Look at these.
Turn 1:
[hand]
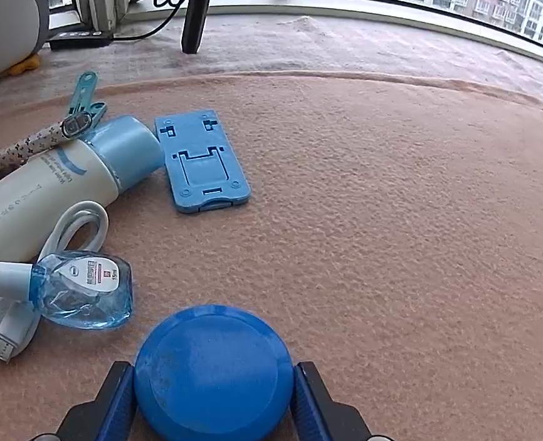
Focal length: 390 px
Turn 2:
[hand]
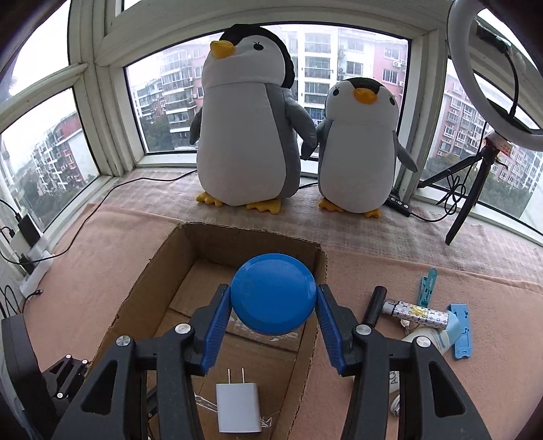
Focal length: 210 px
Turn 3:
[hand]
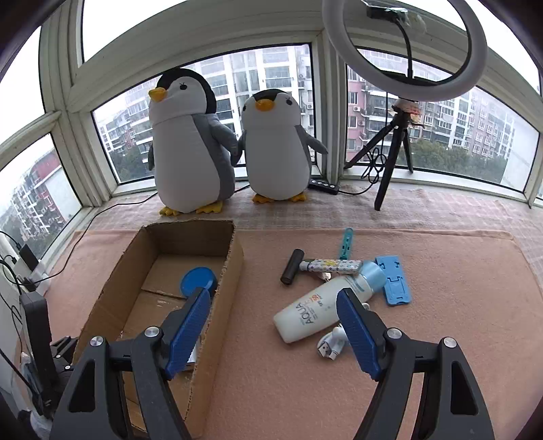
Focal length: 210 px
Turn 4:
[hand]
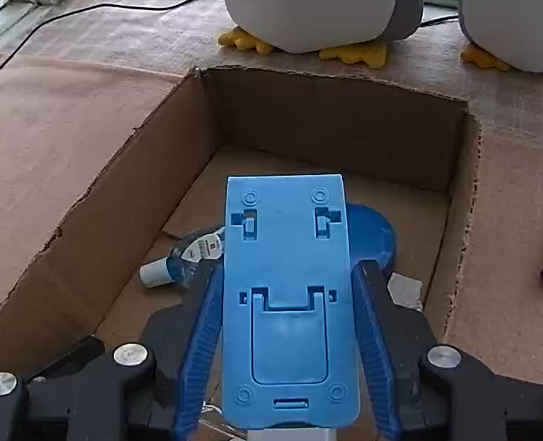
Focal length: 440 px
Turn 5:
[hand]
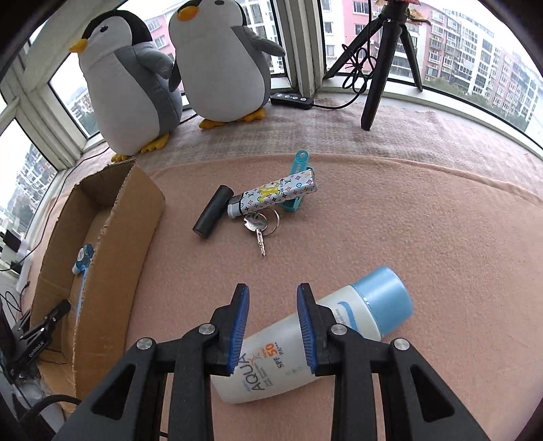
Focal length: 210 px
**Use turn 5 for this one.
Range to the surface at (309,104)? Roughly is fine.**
263mm

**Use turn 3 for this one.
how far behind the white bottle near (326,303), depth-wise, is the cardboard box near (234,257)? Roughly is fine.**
34mm

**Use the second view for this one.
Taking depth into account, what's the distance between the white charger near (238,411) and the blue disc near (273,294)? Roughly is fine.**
113mm

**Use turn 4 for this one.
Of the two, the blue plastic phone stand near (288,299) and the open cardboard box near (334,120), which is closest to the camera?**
the blue plastic phone stand

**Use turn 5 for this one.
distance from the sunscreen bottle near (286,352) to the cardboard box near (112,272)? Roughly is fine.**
151mm

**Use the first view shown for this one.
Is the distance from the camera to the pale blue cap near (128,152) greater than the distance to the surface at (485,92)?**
no

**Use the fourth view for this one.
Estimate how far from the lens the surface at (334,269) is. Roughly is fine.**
122mm

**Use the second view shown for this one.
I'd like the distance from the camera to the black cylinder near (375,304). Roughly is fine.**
200mm

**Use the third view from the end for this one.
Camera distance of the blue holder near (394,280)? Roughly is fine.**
243mm

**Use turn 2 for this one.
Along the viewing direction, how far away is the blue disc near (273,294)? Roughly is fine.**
110mm

